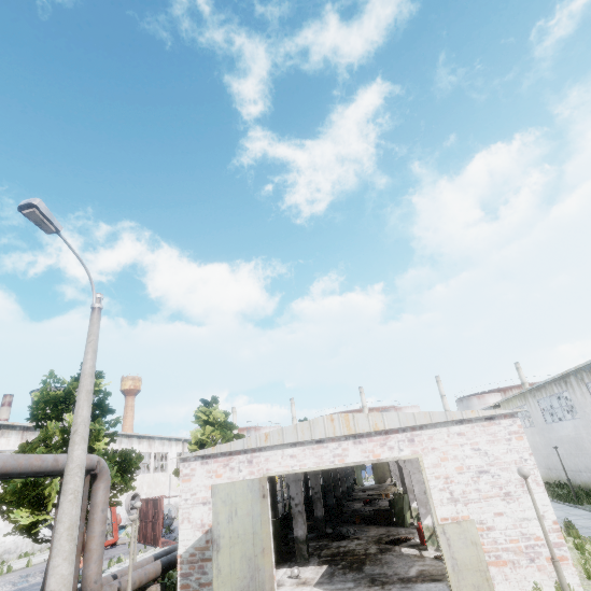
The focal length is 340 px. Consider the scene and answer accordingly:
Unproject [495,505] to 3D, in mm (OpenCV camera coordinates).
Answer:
(6368, 6763, 10773)

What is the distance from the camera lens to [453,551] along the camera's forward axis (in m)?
9.48

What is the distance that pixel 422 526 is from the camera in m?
15.4

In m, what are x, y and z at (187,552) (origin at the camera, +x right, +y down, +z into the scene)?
(-3.89, 9.36, 12.02)

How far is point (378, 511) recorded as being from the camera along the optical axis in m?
22.5

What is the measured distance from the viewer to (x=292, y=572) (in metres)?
13.5

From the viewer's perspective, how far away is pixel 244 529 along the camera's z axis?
35.5ft

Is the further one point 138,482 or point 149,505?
point 138,482

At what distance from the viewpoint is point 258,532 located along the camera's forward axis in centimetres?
1126

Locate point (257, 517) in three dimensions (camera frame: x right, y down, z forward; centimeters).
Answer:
(-130, 765, 1146)

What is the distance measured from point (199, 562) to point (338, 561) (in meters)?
6.72

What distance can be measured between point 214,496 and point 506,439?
9728 millimetres

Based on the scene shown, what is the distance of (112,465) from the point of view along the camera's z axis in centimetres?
1470

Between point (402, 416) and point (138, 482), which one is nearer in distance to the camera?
point (402, 416)

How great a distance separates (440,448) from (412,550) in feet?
23.9

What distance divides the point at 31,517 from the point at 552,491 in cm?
3068

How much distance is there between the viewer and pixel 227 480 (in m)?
12.8

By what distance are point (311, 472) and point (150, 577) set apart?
38.9 ft

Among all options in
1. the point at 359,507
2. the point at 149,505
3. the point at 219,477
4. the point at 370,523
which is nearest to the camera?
the point at 219,477

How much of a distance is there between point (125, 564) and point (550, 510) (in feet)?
74.3

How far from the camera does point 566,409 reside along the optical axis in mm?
37446

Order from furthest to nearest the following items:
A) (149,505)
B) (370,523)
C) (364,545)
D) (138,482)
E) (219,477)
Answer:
(138,482) > (149,505) > (370,523) > (364,545) > (219,477)

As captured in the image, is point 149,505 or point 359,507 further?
point 359,507
